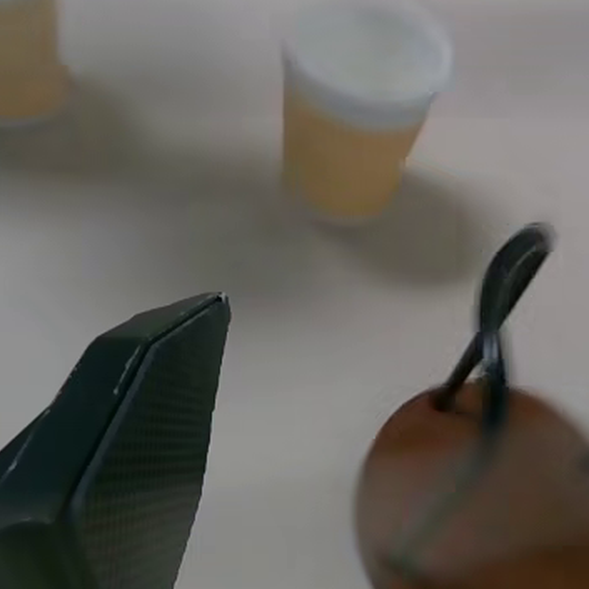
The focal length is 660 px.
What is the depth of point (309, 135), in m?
0.282
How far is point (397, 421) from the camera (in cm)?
25.4
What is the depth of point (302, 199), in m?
0.316
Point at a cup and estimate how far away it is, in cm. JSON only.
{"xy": [366, 64], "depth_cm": 26.6}
